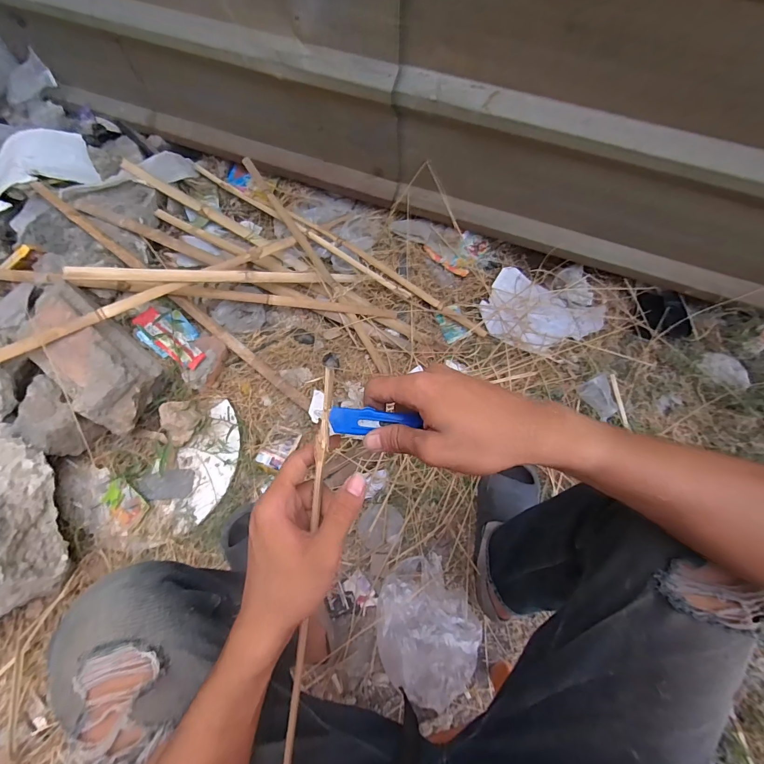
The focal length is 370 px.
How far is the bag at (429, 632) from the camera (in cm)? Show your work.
Opposite edges: (431, 552), (431, 711)
Real size ≈ 29.4 cm
Size in the image = 711 - 552 = 159 px
Distance = focal length * real size / size in the image = 370 * 29.4 / 159 = 68.4 cm
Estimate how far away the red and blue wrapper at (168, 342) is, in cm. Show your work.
Opposite edges: (141, 311), (203, 361)
Real size ≈ 18.6 cm
Size in the image = sqrt((203 - 141)^2 + (361 - 311)^2) = 80 px
Distance = focal length * real size / size in the image = 370 * 18.6 / 80 = 86.0 cm
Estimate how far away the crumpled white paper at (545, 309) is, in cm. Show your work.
Opposite edges: (489, 292), (601, 329)
Real size ≈ 28.9 cm
Size in the image = sqrt((601 - 489)^2 + (329 - 292)^2) = 118 px
Distance = focal length * real size / size in the image = 370 * 28.9 / 118 = 90.6 cm
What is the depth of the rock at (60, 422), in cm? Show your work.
Opposite edges: (27, 386), (91, 445)
Real size ≈ 17.4 cm
Size in the image = sqrt((91 - 27)^2 + (445 - 386)^2) = 87 px
Distance = focal length * real size / size in the image = 370 * 17.4 / 87 = 74.0 cm
